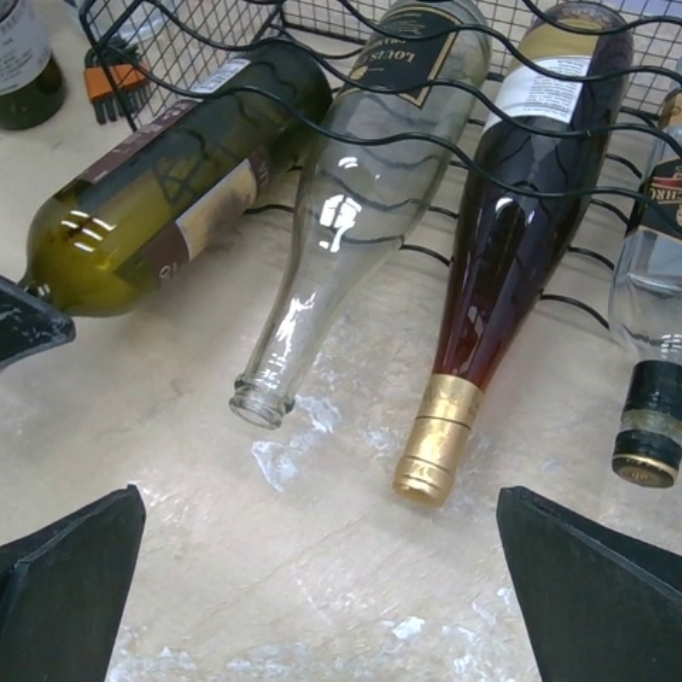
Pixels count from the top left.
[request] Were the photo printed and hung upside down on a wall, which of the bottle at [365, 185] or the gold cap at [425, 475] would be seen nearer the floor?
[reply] the bottle
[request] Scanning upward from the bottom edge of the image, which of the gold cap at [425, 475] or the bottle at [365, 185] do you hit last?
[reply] the bottle
